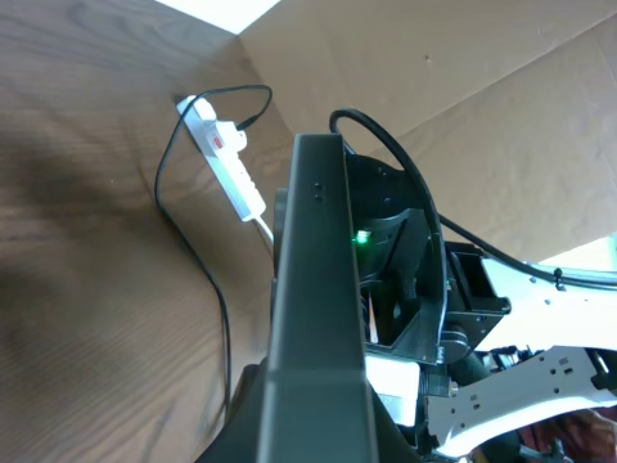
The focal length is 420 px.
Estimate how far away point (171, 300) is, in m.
0.45
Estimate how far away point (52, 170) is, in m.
0.39
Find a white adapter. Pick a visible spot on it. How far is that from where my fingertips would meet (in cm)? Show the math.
Where the fingertips would meet: pixel (317, 380), depth ≈ 9.5 cm
White adapter: pixel (220, 140), depth ≈ 60.2 cm
Ahead = object depth - fingertip depth = 60.2 - 9.5 = 50.7 cm
Right of the fingertips ≈ -14.6 cm
Down from the fingertips ≈ -16.5 cm
Distance = √(ahead² + right² + down²) = √(50.7² + (-14.6)² + (-16.5)²) = 55.3 cm
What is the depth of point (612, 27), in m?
0.80
